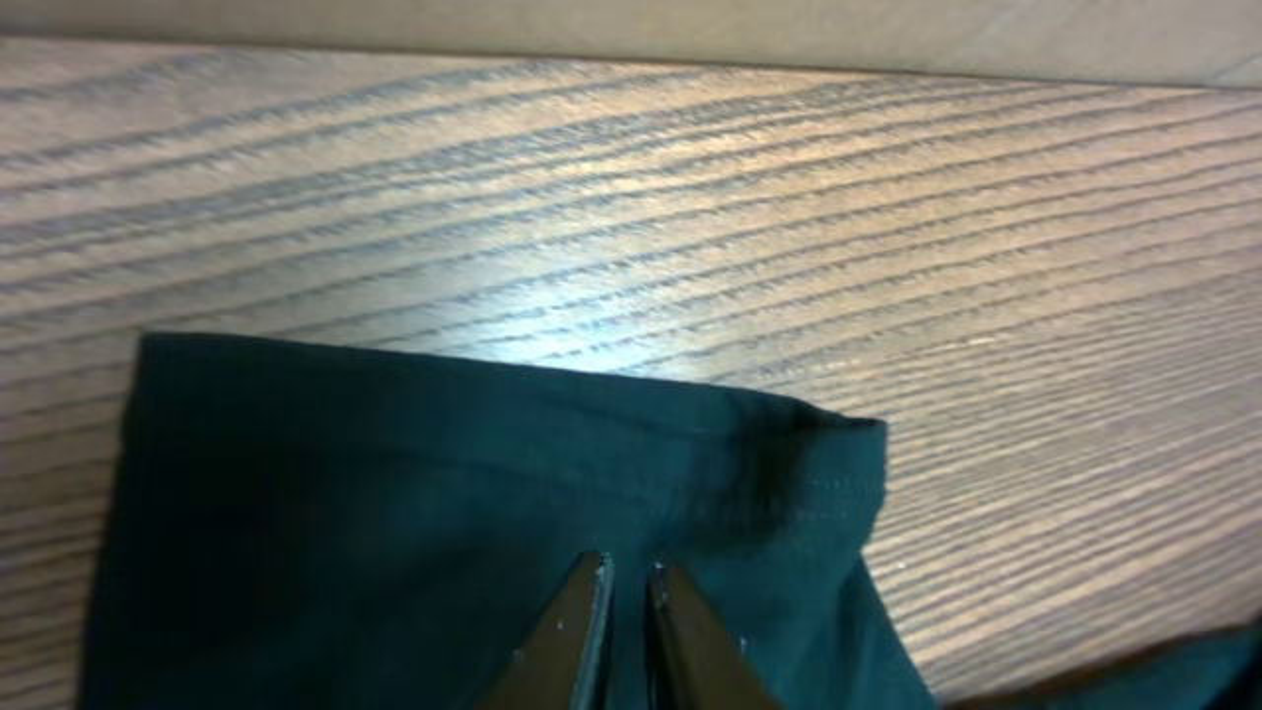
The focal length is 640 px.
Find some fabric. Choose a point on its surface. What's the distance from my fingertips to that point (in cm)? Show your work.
Where the fingertips would meet: pixel (625, 583), depth ≈ 9.5 cm
Fabric: pixel (365, 494), depth ≈ 12.4 cm
Forward = object depth − fingertip depth = 12.4 − 9.5 = 2.9 cm
Right of the fingertips ≈ -5.1 cm
Down from the fingertips ≈ -0.7 cm
Straight-line distance = √(forward² + right² + down²) = √(2.9² + (-5.1)² + (-0.7)²) = 5.9 cm
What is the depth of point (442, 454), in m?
0.13
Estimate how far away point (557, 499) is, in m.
0.14
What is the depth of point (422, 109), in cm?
14.0
